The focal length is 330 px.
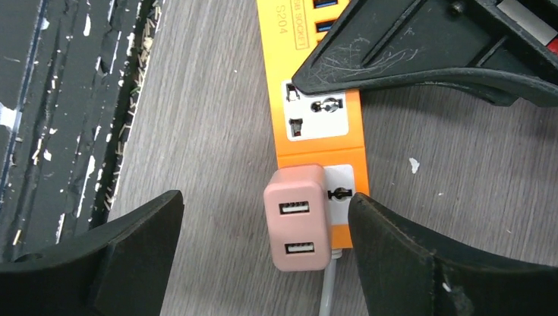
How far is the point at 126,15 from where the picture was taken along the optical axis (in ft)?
0.696

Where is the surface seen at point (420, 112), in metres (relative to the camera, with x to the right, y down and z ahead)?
(0.096, -0.031, 0.227)

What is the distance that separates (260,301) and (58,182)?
15.4 cm

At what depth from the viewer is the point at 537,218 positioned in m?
0.232

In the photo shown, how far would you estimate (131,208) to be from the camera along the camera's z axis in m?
0.213

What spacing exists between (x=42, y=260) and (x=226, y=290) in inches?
6.41

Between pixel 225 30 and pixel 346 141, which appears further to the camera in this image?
pixel 225 30

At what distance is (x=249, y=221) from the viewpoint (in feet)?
0.716

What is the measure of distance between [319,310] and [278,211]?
0.370ft

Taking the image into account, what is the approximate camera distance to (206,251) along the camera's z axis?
0.216 metres

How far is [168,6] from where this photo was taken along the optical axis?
21.5 centimetres

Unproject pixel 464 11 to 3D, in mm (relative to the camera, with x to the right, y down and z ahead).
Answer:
(81, -64, 144)

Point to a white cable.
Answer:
[329, 300]

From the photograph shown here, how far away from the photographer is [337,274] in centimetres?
22.2

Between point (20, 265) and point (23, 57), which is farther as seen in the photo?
point (23, 57)

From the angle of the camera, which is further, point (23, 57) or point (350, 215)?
point (23, 57)

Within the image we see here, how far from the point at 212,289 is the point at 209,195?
63 millimetres

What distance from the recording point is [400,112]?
226 millimetres
